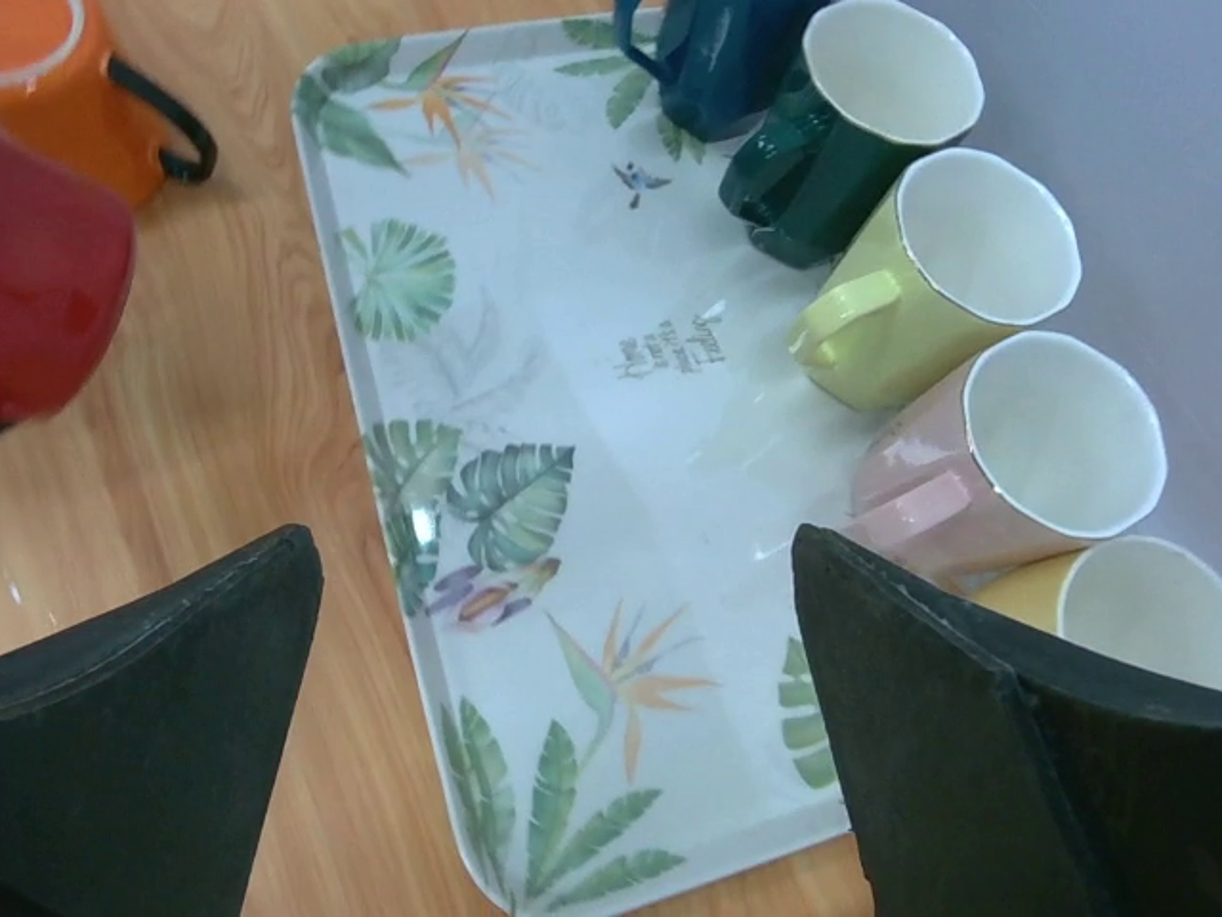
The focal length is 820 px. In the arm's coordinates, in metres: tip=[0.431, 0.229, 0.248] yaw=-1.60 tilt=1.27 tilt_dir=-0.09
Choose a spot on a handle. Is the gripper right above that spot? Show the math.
Handle: pixel (186, 170)
Spot straight below the gripper: (453, 690)
Offset right in the image: about -0.147 m
Offset up in the image: about 0.246 m
Image right, in the arm's axes = (cos(yaw), sin(yaw)) = (cos(-1.60), sin(-1.60)) = (-0.029, -1.000)
Image up, in the arm's axes = (-sin(yaw), cos(yaw)) = (1.000, -0.029)
Move = offset right * image right + offset up * image up = -0.147 * (-0.029, -1.000) + 0.246 * (1.000, -0.029) = (0.250, 0.140) m
Target = tip + move = (0.431, 0.229) + (0.250, 0.140) = (0.681, 0.369) m
Length of the move = sqrt(0.250^2 + 0.140^2) = 0.287 m
Lined up (within 0.02 m)? 0.287 >= 0.02, so no
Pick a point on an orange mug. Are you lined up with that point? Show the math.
Orange mug: pixel (27, 48)
Spot straight below the gripper: (453, 690)
Offset right in the image: about -0.197 m
Offset up in the image: about 0.247 m
Image right, in the arm's axes = (cos(yaw), sin(yaw)) = (cos(-1.60), sin(-1.60)) = (-0.029, -1.000)
Image up, in the arm's axes = (-sin(yaw), cos(yaw)) = (1.000, -0.029)
Move = offset right * image right + offset up * image up = -0.197 * (-0.029, -1.000) + 0.247 * (1.000, -0.029) = (0.253, 0.190) m
Target = tip + move = (0.431, 0.229) + (0.253, 0.190) = (0.684, 0.419) m
Length of the move = sqrt(0.253^2 + 0.190^2) = 0.316 m
Lined up (within 0.02 m)? 0.316 >= 0.02, so no
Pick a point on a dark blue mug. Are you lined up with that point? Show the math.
Dark blue mug: pixel (730, 39)
Spot straight below the gripper: (453, 690)
Offset right in the image: about 0.112 m
Offset up in the image: about 0.299 m
Image right, in the arm's axes = (cos(yaw), sin(yaw)) = (cos(-1.60), sin(-1.60)) = (-0.029, -1.000)
Image up, in the arm's axes = (-sin(yaw), cos(yaw)) = (1.000, -0.029)
Move = offset right * image right + offset up * image up = 0.112 * (-0.029, -1.000) + 0.299 * (1.000, -0.029) = (0.296, -0.121) m
Target = tip + move = (0.431, 0.229) + (0.296, -0.121) = (0.727, 0.108) m
Length of the move = sqrt(0.296^2 + (-0.121)^2) = 0.320 m
Lined up (within 0.02 m)? 0.320 >= 0.02, so no
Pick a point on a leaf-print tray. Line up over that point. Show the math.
Leaf-print tray: pixel (608, 447)
Spot straight below the gripper: (453, 690)
Offset right in the image: about 0.068 m
Offset up in the image: about 0.114 m
Image right, in the arm's axes = (cos(yaw), sin(yaw)) = (cos(-1.60), sin(-1.60)) = (-0.029, -1.000)
Image up, in the arm's axes = (-sin(yaw), cos(yaw)) = (1.000, -0.029)
Move = offset right * image right + offset up * image up = 0.068 * (-0.029, -1.000) + 0.114 * (1.000, -0.029) = (0.112, -0.071) m
Target = tip + move = (0.431, 0.229) + (0.112, -0.071) = (0.543, 0.158) m
Length of the move = sqrt(0.112^2 + (-0.071)^2) = 0.133 m
Lined up already (within 0.02 m)? 0.133 >= 0.02, so no
